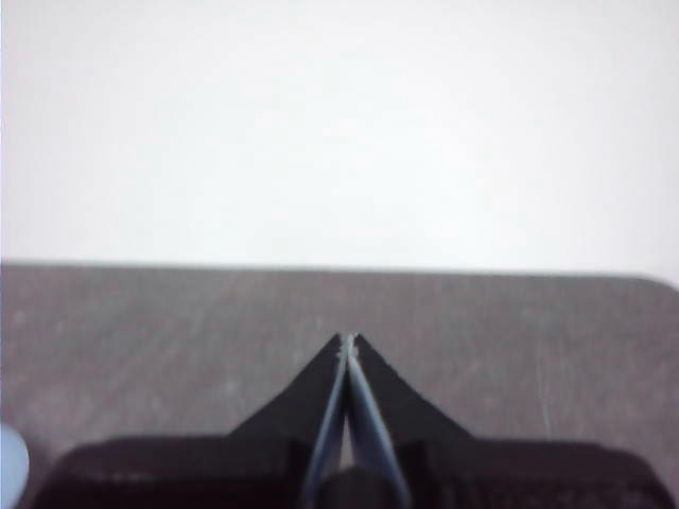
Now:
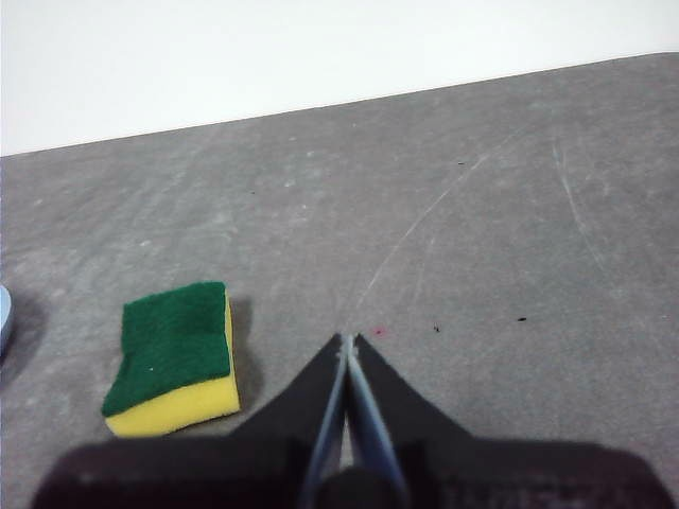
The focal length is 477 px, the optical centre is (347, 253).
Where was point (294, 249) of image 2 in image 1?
hidden
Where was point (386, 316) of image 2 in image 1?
out of view
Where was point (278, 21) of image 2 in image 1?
[311, 198]
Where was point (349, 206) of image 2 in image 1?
hidden
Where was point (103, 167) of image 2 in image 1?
[126, 297]
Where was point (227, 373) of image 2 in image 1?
out of view
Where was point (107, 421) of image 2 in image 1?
out of view
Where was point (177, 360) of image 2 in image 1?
out of view
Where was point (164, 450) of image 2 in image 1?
on the gripper
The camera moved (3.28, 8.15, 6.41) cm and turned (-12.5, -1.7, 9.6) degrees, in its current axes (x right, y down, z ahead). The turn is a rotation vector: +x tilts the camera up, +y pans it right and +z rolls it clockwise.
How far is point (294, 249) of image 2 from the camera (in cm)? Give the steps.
Match in image 1: hidden, so can't triangulate
Depth ≈ 41.3 cm
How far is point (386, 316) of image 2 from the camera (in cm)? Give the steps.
Match in image 1: out of view, so can't triangulate
Depth ≈ 32.3 cm
